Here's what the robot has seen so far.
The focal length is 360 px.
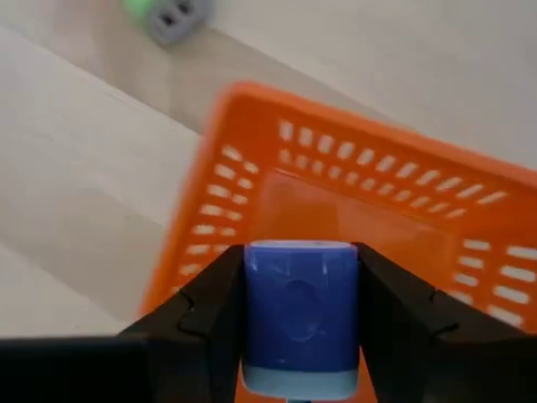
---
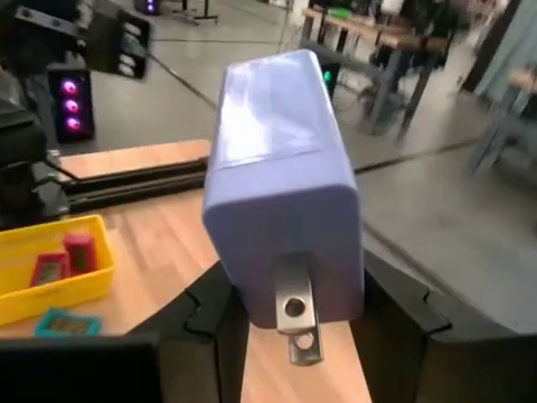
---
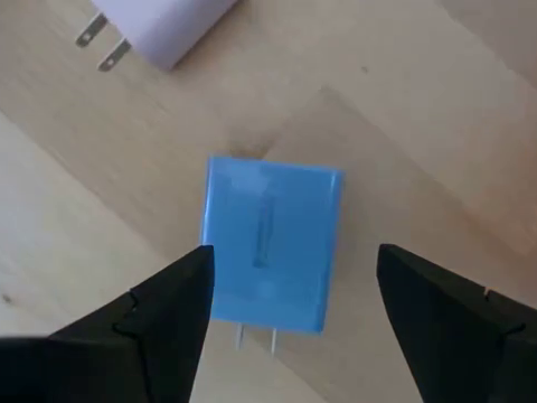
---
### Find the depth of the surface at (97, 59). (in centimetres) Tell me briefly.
14.2 centimetres or so.

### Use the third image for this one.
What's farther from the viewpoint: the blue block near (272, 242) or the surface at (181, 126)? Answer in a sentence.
I think the surface at (181, 126).

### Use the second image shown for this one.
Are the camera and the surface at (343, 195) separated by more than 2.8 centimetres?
Yes

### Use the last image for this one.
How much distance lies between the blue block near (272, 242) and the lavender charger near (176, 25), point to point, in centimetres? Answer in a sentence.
It's about 7.8 centimetres.

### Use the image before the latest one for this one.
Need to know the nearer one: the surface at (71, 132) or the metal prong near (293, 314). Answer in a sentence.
The metal prong near (293, 314) is nearer.

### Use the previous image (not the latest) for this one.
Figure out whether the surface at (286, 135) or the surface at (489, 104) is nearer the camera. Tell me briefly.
Looks like the surface at (286, 135).

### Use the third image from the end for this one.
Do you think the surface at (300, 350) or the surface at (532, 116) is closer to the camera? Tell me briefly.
The surface at (300, 350).

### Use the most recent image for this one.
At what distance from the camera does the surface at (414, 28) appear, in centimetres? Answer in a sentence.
I'd say 12.9 centimetres.

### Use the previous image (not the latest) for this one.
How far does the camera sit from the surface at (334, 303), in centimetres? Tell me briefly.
8.4 centimetres, roughly.

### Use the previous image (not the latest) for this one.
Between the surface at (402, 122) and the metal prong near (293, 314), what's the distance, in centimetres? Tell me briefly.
Around 403.7 centimetres.

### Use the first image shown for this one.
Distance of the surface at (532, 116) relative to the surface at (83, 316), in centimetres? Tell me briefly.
Estimated: 22.0 centimetres.

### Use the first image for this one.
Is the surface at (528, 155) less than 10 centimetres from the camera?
No

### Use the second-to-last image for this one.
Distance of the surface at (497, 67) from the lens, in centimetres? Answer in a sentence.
I'd estimate 444.4 centimetres.

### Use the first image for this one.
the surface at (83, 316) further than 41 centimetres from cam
No

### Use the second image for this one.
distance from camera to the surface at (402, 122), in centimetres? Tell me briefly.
Approximately 377.0 centimetres.

